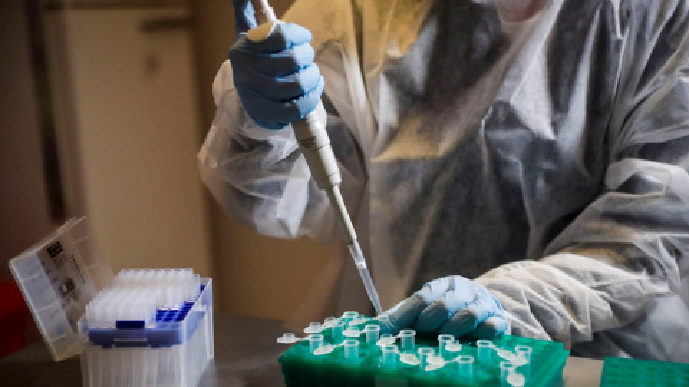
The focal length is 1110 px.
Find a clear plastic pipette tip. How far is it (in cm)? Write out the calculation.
Pixel: (365, 275)
Edges: (352, 241), (379, 314)
Apparent span = sqrt((379 - 352)^2 + (314 - 241)^2) = 78 px
Physical span ≈ 6.7 cm
Distance from the camera = focal length * physical span / apparent span = 1110 * 6.7 / 78 = 95.3 cm
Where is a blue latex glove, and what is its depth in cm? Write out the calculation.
Pixel: (448, 310)
Edges: (379, 317), (503, 310)
Apparent span = sqrt((503 - 379)^2 + (317 - 310)^2) = 124 px
Physical span ≈ 9.8 cm
Distance from the camera = focal length * physical span / apparent span = 1110 * 9.8 / 124 = 87.7 cm
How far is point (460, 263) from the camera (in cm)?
111.1
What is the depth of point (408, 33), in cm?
111.6
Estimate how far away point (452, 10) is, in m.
1.092
